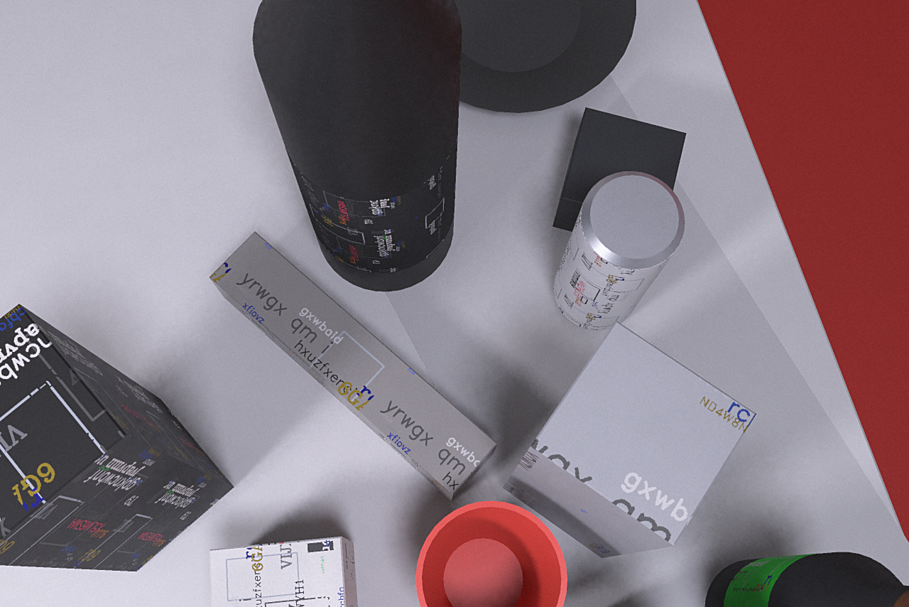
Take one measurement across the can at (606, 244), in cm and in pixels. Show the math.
Real size ≈ 5.1 cm
Opposite edges: (575, 223), (655, 278)
Apparent size = √((655 − 575)² + (278 − 223)²) = 97 px
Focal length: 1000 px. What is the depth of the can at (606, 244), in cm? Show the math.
Depth = focal length × real size / apparent size = 1000 × 5.1 / 97 = 52.6 cm
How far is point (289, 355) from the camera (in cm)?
61.1
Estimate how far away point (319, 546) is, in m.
0.513
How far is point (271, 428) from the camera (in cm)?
60.7
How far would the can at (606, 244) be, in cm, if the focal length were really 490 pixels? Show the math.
Depth = focal length × real size / apparent size = 490 × 5.1 / 97 = 25.8 cm
